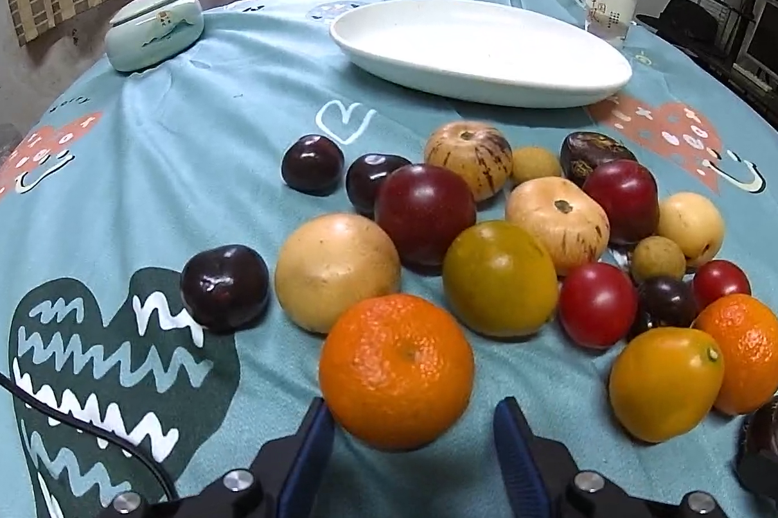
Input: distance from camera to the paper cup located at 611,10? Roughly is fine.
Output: Around 33cm.
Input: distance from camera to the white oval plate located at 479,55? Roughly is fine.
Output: Around 30cm.
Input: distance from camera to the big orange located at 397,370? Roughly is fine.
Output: Around 10cm.
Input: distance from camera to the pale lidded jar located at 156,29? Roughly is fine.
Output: Around 30cm.
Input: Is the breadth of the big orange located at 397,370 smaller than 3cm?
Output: no
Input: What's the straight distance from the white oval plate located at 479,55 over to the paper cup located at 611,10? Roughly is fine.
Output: About 22cm, straight-line.
